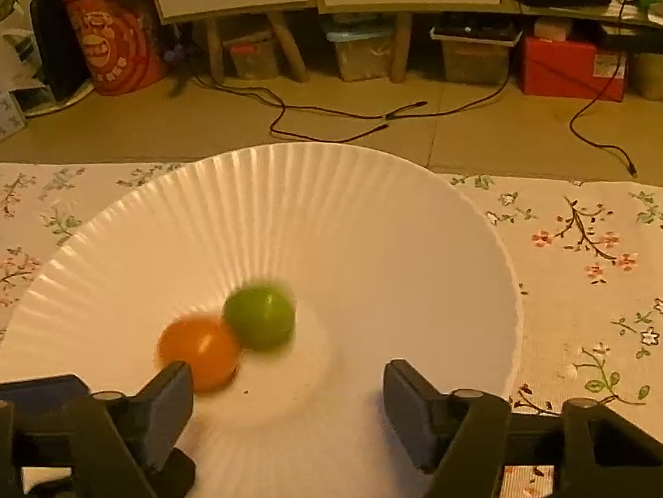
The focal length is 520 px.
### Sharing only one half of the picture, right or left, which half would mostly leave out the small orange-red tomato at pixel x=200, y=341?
right

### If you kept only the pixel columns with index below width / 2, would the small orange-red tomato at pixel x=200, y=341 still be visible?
yes

